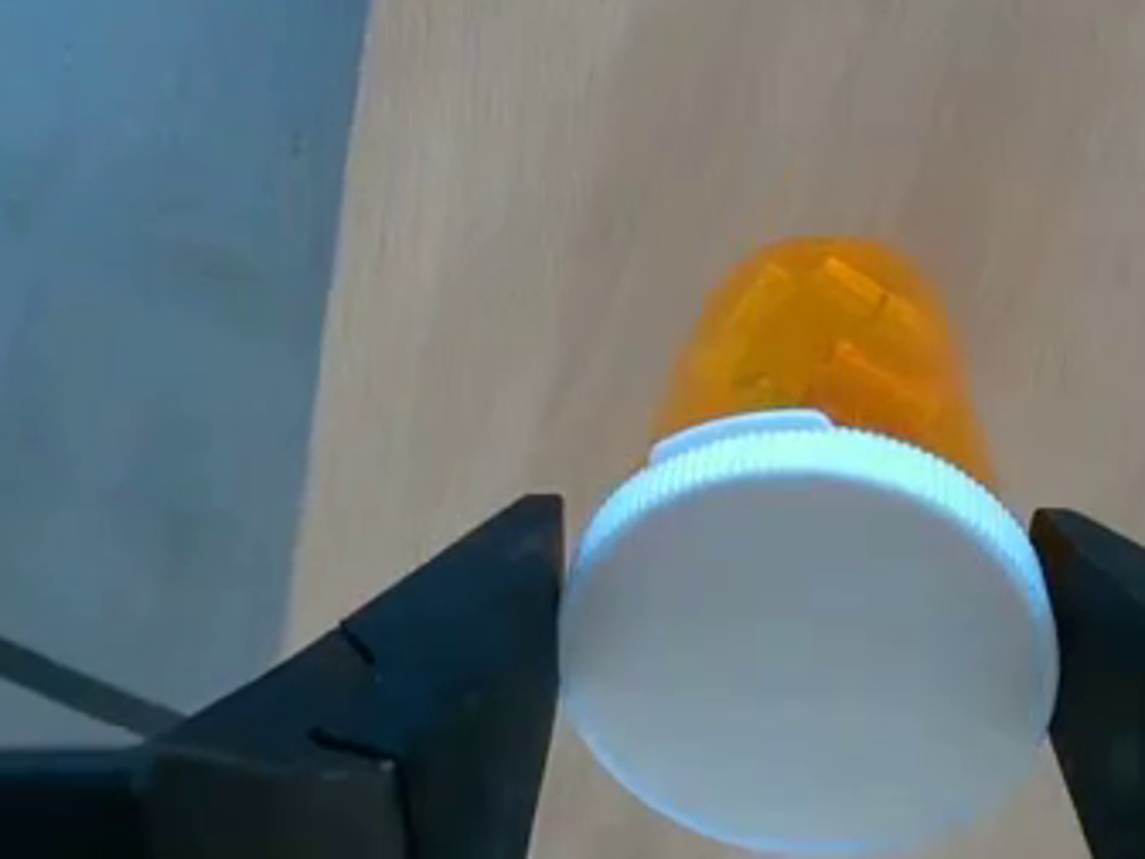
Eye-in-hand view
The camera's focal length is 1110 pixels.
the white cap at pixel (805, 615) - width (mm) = 42
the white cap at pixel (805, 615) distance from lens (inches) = 3.6
